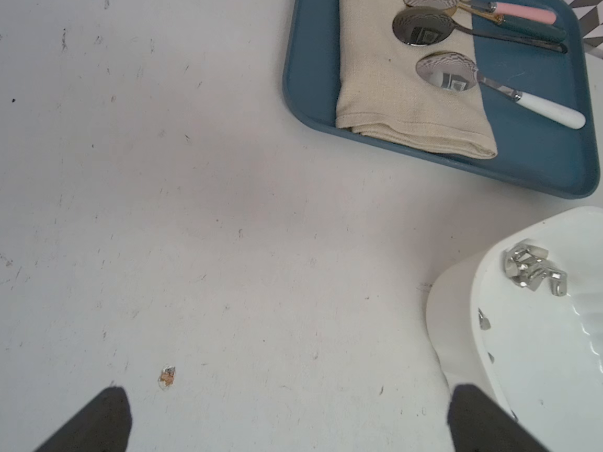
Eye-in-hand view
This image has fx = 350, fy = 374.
Q1. Is the blue tray at (547, 154) inside 300 millimetres of the manipulator's finger tips? Format: JSON
A1. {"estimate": false}

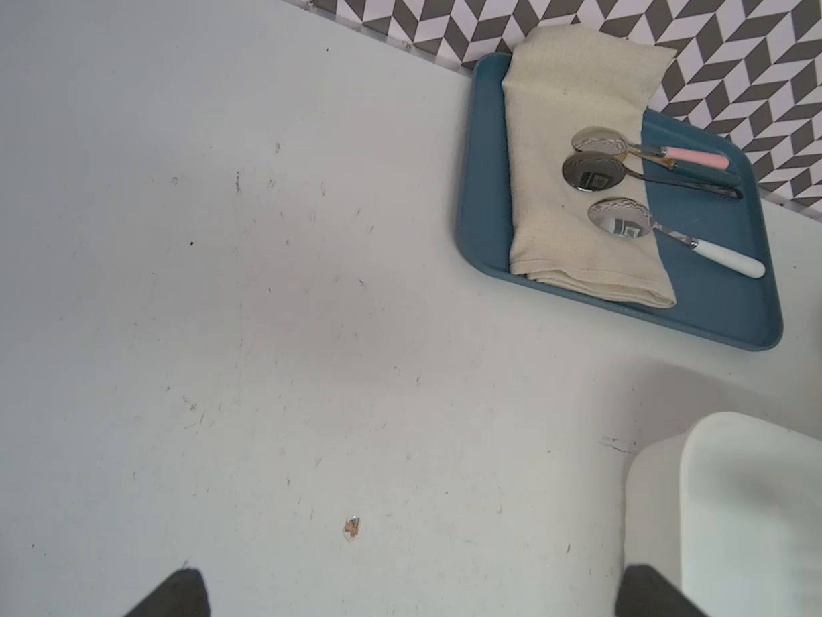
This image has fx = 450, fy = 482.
Q2. Is the cloth at (582, 78) inside 1000 millimetres of the manipulator's finger tips? Format: JSON
A2. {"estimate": true}

